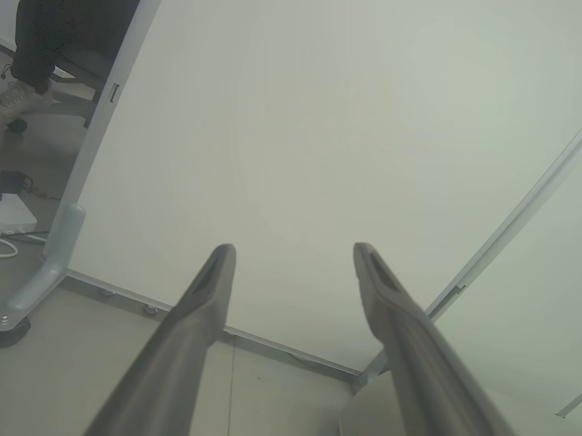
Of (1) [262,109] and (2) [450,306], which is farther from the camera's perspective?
(2) [450,306]

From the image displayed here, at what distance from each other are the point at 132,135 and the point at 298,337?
2.244 feet

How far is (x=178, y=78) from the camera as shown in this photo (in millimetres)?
573

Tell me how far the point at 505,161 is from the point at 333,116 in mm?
477

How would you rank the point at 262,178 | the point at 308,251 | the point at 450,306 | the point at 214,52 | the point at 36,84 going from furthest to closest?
1. the point at 36,84
2. the point at 450,306
3. the point at 308,251
4. the point at 262,178
5. the point at 214,52

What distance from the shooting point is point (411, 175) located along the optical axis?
72.2 centimetres

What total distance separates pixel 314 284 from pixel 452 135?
0.507 meters

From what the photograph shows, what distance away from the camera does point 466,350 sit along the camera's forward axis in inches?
39.55

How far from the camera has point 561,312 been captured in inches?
38.45

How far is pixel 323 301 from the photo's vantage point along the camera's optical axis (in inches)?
32.90

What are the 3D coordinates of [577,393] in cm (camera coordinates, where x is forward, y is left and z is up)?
(119.9, -130.3, -80.0)

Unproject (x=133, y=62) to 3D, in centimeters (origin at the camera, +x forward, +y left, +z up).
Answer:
(55.2, 28.7, 28.5)

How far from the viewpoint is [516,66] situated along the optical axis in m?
0.646

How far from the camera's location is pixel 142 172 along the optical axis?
629 millimetres

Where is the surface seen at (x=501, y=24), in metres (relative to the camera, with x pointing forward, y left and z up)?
(0.608, -0.446, 0.413)

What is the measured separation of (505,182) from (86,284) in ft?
3.771

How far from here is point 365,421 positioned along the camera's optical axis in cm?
60.9

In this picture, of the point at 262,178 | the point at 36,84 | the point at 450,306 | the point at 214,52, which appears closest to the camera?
the point at 214,52

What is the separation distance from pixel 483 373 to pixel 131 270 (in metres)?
1.241

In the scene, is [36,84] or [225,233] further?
[36,84]

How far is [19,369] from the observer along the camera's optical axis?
526mm

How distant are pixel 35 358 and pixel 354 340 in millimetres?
797
